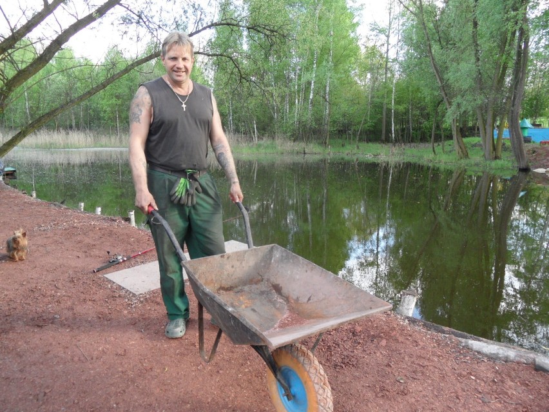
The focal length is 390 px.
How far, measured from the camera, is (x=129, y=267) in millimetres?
4156

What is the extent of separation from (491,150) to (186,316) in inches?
791

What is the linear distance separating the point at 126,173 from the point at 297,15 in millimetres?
9537

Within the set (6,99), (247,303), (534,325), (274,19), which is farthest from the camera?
(274,19)

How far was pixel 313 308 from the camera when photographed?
2145 millimetres

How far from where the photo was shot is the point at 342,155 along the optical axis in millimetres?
27250

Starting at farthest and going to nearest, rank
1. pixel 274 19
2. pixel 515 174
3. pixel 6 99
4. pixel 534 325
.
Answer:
1. pixel 515 174
2. pixel 274 19
3. pixel 6 99
4. pixel 534 325

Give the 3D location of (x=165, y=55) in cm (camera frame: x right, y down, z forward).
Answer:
(-67, -93, 240)

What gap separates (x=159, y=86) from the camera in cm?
245

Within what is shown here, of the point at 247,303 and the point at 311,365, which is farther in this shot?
the point at 247,303

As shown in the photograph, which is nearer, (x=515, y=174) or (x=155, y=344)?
(x=155, y=344)

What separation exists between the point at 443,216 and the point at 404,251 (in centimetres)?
312

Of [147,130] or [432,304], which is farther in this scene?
[432,304]

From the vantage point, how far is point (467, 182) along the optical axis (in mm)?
14133

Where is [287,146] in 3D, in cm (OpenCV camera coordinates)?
(92, -413, 2702)

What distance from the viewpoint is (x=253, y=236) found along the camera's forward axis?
721 centimetres

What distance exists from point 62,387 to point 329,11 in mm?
27319

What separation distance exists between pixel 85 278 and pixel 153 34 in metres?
4.88

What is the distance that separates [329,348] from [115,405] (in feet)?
4.57

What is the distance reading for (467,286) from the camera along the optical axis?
4.96 m

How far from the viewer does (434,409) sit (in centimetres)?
213

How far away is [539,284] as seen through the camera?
5051mm

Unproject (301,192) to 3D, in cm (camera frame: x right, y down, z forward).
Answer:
(83, -41, 1176)
